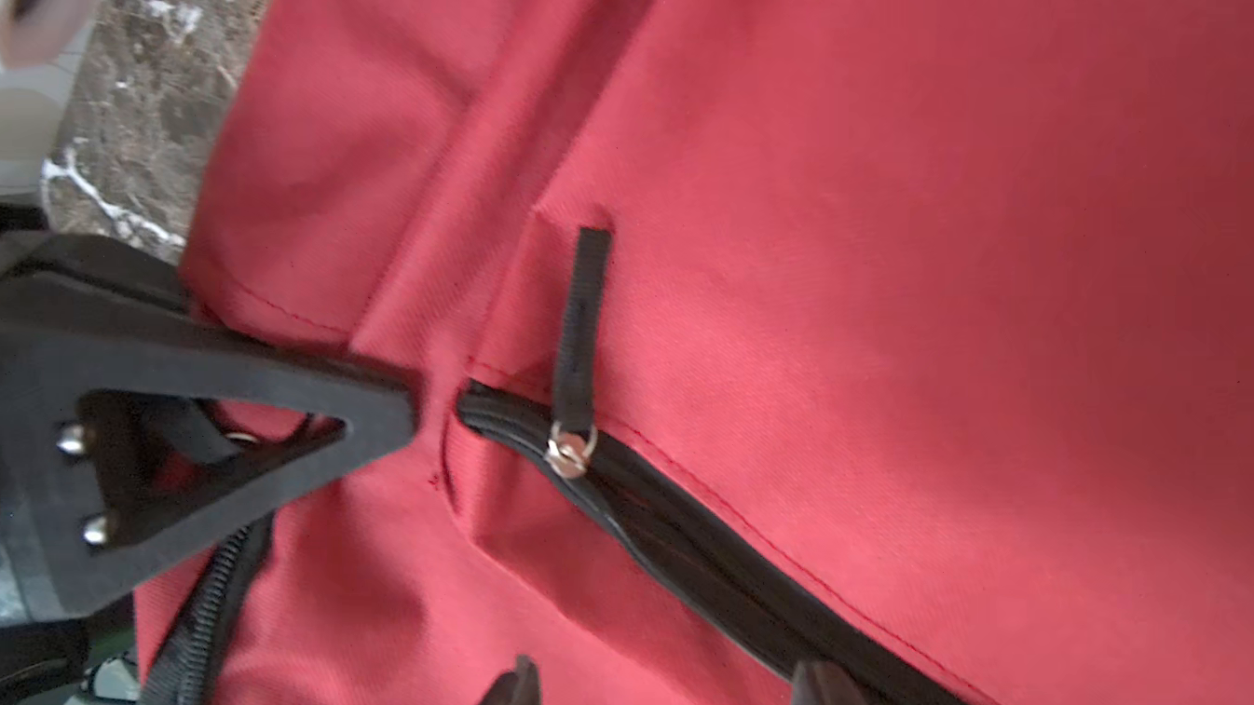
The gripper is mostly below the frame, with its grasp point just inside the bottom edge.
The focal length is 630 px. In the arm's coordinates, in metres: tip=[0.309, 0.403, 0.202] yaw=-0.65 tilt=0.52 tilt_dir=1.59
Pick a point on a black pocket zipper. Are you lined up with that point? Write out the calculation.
Black pocket zipper: pixel (742, 592)
Spot straight below the gripper: (745, 568)
Offset right in the picture ≈ -0.001 m
Offset up in the picture ≈ -0.004 m
Picture right, in the arm's axes = (cos(yaw), sin(yaw)) = (cos(-0.65), sin(-0.65)) = (0.796, -0.605)
Picture up, in the arm's axes = (-sin(yaw), cos(yaw)) = (0.605, 0.796)
Move = offset right × picture right + offset up × picture up = -0.001 × (0.796, -0.605) + (-0.004) × (0.605, 0.796) = (-0.003, -0.003) m
Goal = tip + move = (0.309, 0.403) + (-0.003, -0.003) = (0.306, 0.400) m
Length of the move = √((-0.003)² + (-0.003)²) = 0.004 m
Lined up (within 0.02 m)? 0.004 < 0.02, so yes
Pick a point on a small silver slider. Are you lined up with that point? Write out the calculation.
Small silver slider: pixel (569, 457)
Spot straight below the gripper: (745, 568)
Offset right in the picture ≈ -0.037 m
Offset up in the picture ≈ 0.024 m
Picture right, in the arm's axes = (cos(yaw), sin(yaw)) = (cos(-0.65), sin(-0.65)) = (0.796, -0.605)
Picture up, in the arm's axes = (-sin(yaw), cos(yaw)) = (0.605, 0.796)
Move = offset right × picture right + offset up × picture up = -0.037 × (0.796, -0.605) + 0.024 × (0.605, 0.796) = (-0.015, 0.041) m
Goal = tip + move = (0.309, 0.403) + (-0.015, 0.041) = (0.294, 0.444) m
Length of the move = √((-0.015)² + 0.041²) = 0.044 m
Lined up (within 0.02 m)? 0.044 ≥ 0.02, so no
